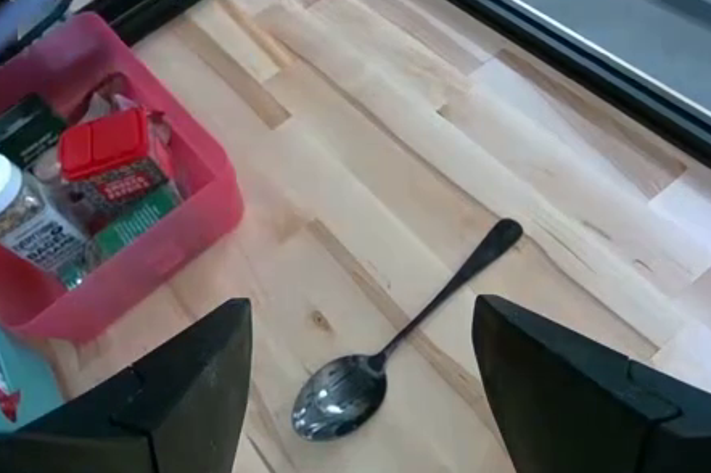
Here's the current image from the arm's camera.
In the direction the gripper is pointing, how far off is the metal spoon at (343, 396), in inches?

6.9

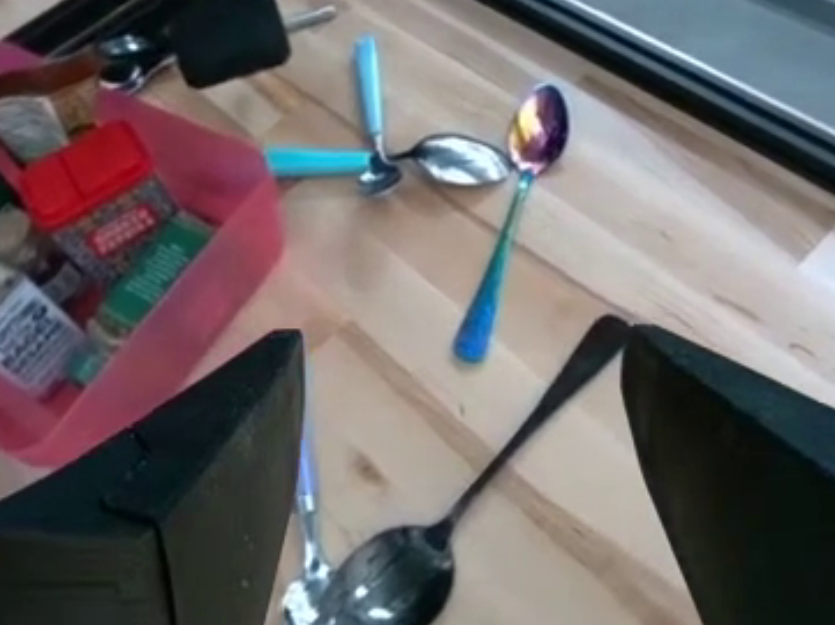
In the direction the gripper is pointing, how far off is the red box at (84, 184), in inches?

10.5

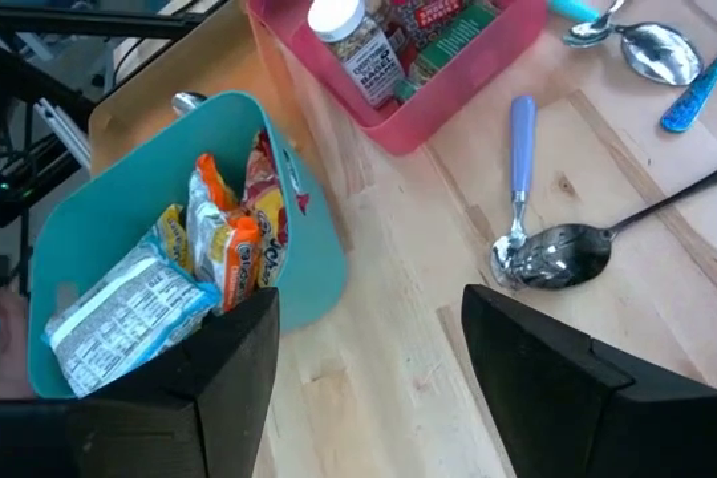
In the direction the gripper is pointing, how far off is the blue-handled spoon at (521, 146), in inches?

9.7

